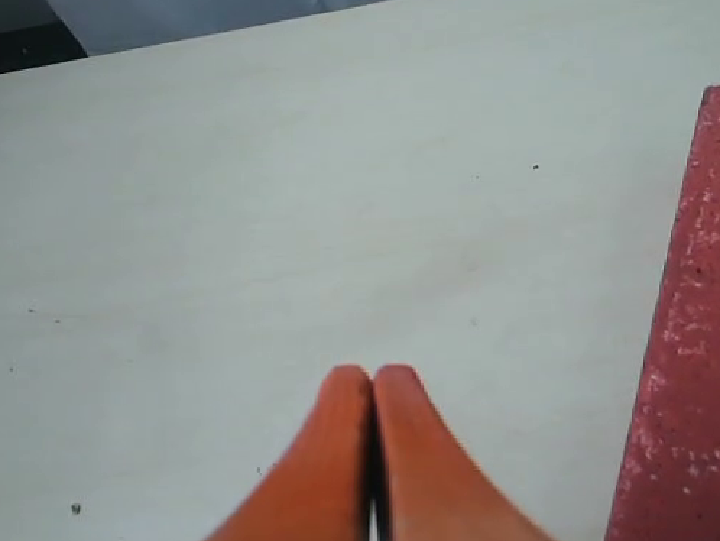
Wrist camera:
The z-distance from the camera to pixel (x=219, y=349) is 32.9 cm.
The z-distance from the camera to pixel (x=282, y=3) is 49.4 cm.
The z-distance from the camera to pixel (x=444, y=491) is 8.0 cm.
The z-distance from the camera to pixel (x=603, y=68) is 37.1 cm.
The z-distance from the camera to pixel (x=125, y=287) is 35.8 cm.
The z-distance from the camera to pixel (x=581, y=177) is 33.8 cm.
